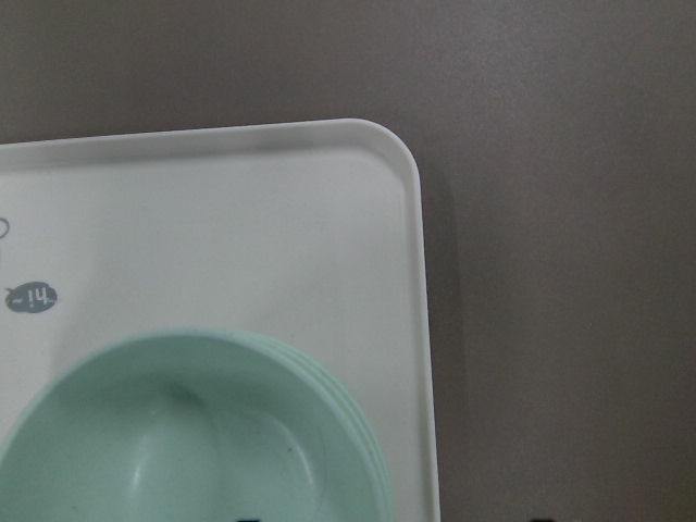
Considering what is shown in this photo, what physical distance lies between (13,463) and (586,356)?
0.241 metres

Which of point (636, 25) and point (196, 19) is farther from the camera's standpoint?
point (196, 19)

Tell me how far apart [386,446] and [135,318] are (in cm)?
14.0

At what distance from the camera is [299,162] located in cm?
25.7

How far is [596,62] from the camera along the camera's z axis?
0.251 metres

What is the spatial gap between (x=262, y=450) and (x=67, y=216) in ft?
0.524

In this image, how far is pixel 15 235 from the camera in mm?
266

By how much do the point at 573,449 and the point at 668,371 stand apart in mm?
57

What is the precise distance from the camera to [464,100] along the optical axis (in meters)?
0.255

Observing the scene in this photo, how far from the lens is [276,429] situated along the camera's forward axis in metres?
0.219

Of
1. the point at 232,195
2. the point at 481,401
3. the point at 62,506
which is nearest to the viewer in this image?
the point at 62,506

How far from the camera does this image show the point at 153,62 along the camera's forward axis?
0.272m

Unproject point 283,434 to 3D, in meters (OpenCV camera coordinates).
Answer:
(-0.029, 0.076, 0.218)

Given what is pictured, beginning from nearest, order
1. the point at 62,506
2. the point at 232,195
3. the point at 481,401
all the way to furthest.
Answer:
1. the point at 62,506
2. the point at 481,401
3. the point at 232,195

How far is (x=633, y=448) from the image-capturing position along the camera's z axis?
228 millimetres

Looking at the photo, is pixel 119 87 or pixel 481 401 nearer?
pixel 481 401

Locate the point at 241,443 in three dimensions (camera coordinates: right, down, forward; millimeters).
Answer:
(-47, 80, 219)

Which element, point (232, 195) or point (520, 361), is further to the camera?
point (232, 195)

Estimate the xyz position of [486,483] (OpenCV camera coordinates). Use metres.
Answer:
(0.063, 0.103, 0.232)

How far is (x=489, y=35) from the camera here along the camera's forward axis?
0.258 m

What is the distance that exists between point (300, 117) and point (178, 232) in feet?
0.282

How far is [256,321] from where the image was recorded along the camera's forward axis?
249mm

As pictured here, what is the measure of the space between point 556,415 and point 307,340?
12.2 centimetres
